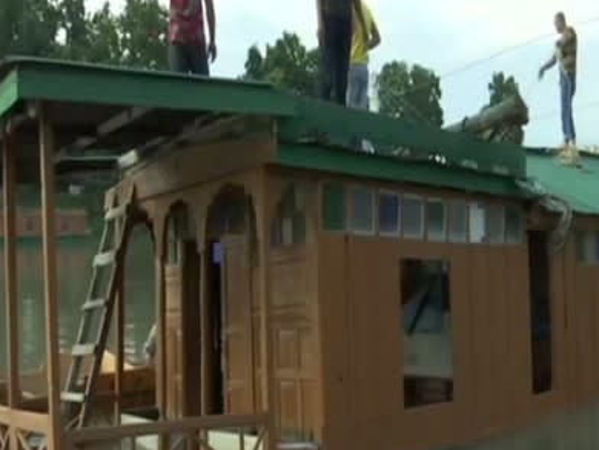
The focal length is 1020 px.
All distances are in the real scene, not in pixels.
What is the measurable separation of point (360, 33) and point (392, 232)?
2627mm

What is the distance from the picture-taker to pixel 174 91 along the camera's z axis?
23.8 feet

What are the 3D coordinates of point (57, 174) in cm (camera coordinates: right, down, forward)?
(-260, -55, 1118)

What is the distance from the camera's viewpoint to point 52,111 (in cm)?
728

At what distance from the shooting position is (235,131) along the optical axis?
8559 millimetres

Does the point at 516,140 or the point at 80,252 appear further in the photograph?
the point at 80,252

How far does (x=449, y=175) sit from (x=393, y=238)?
3.27ft

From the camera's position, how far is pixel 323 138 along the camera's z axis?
845 centimetres

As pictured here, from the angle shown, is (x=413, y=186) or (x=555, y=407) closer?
(x=413, y=186)

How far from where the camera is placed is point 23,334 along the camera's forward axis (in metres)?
24.4

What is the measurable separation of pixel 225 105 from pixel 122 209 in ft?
11.5

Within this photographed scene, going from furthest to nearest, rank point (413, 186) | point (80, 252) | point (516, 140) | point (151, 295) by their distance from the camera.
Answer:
point (80, 252)
point (151, 295)
point (516, 140)
point (413, 186)

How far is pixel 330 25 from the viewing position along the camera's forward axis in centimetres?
974

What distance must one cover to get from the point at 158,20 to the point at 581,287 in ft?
138

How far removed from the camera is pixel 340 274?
8.76 m

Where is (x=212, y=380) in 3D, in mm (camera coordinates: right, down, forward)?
(-882, 1582, 10576)

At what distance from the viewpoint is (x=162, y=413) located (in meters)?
11.3

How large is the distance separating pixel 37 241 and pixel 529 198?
27.1 metres

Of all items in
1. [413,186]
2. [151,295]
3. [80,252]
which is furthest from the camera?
[80,252]

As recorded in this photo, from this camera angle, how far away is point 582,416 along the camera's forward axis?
12.1 metres

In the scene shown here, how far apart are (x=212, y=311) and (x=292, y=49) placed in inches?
1638

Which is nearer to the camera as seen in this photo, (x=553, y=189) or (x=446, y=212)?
(x=446, y=212)

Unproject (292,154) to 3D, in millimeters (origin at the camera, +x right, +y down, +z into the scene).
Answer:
(-55, -570, 8263)
